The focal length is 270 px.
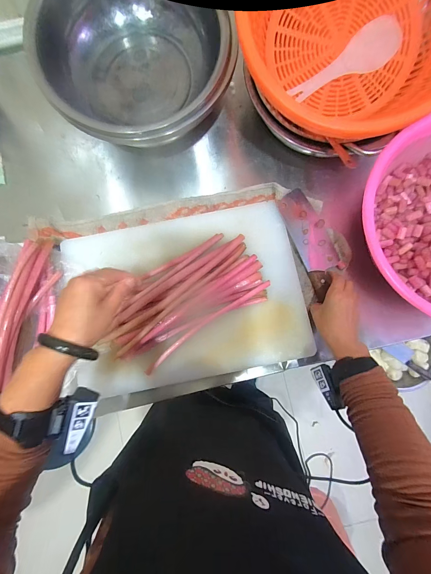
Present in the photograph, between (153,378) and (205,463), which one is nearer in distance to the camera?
(205,463)

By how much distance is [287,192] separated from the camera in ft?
1.77

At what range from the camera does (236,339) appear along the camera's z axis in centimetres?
51.2

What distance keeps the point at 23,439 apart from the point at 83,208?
456 mm

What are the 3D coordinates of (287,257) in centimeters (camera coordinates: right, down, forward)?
(14.5, -5.9, 53.8)

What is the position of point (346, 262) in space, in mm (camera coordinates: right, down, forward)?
(258, -49, 527)

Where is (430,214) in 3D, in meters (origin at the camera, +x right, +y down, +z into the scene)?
(0.383, -0.130, 0.478)

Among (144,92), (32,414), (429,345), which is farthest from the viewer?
(429,345)

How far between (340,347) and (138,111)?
587 mm

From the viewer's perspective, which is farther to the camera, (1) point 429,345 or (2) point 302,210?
(1) point 429,345

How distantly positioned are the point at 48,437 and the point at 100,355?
0.21 meters

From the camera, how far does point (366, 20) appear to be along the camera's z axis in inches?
18.52

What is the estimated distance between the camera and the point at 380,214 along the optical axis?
0.50 metres

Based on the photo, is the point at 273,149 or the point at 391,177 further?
the point at 273,149

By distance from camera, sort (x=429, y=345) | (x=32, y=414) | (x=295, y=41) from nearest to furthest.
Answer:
(x=32, y=414) < (x=295, y=41) < (x=429, y=345)

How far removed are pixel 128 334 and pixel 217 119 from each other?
19.22 inches

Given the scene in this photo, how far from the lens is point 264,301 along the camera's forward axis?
50.7cm

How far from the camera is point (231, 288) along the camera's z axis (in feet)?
1.64

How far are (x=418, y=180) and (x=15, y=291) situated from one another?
78.1cm

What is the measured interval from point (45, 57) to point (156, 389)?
0.61m

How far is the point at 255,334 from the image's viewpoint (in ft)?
1.67

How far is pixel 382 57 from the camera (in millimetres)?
481

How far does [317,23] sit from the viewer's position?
482 millimetres
